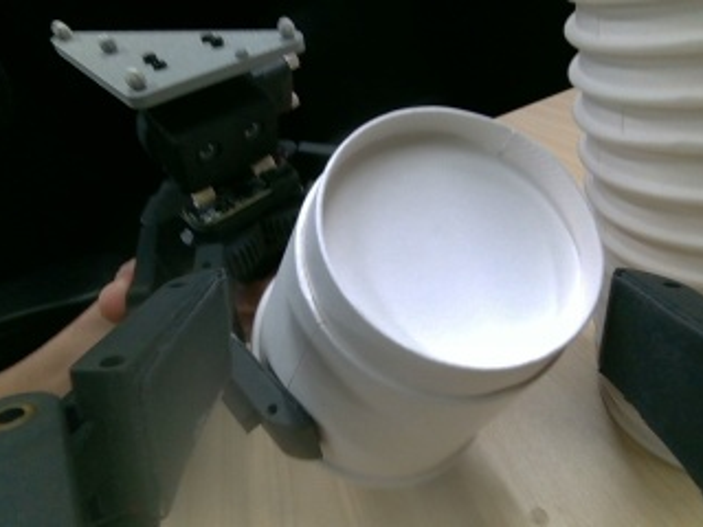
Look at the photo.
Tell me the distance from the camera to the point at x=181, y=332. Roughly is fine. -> ~0.07 m
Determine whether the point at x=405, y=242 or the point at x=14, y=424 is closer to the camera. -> the point at x=14, y=424
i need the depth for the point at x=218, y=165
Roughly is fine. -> ~0.18 m
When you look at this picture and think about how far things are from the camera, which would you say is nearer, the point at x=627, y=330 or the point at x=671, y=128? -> the point at x=627, y=330
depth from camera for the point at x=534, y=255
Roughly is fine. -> ~0.10 m
